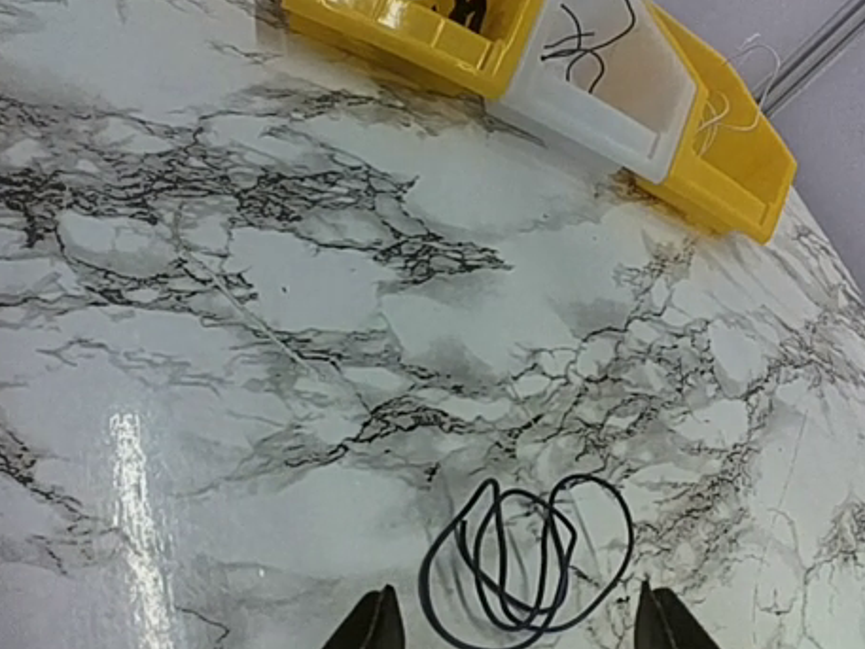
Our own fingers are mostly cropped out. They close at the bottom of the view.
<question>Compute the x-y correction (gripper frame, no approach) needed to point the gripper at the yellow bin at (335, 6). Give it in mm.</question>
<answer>83 mm left; 94 mm up</answer>
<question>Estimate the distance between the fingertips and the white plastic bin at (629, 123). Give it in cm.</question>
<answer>31.3 cm</answer>
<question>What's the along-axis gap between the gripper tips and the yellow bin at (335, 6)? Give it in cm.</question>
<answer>23.3 cm</answer>
